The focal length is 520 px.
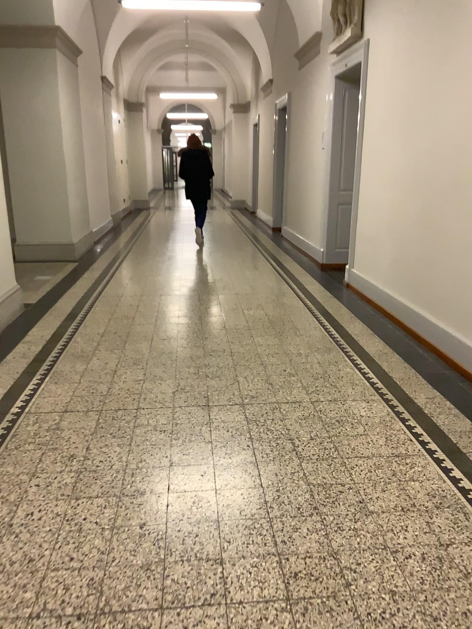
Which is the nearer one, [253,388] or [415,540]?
[415,540]

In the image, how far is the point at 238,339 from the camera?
3.99 metres

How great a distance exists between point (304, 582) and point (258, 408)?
49.1 inches

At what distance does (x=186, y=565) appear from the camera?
1772mm

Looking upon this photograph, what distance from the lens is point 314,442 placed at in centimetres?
255

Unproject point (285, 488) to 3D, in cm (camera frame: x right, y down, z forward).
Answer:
(21, 76, 218)

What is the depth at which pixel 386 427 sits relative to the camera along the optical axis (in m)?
2.68

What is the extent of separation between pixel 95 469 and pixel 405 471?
1.37 m

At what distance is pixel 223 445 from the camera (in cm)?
253

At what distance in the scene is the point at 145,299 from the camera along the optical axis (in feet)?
16.3

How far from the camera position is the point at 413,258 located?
417cm

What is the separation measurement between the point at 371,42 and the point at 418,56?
87 cm

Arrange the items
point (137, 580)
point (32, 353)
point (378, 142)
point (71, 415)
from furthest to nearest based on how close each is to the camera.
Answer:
point (378, 142)
point (32, 353)
point (71, 415)
point (137, 580)

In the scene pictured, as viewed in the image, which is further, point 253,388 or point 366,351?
point 366,351

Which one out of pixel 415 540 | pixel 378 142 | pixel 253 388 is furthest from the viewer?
pixel 378 142

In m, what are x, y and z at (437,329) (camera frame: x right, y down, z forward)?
(1.43, 0.15, 3.66)

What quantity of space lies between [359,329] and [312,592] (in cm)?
273

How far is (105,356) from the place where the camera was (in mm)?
3619

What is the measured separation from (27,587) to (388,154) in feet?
13.8

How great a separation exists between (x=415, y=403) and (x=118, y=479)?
5.56ft

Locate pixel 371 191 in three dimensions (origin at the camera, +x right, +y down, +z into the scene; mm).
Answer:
(1269, -1081, 4840)

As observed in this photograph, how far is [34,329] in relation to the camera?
4.18 metres

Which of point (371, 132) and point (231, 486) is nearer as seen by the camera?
point (231, 486)
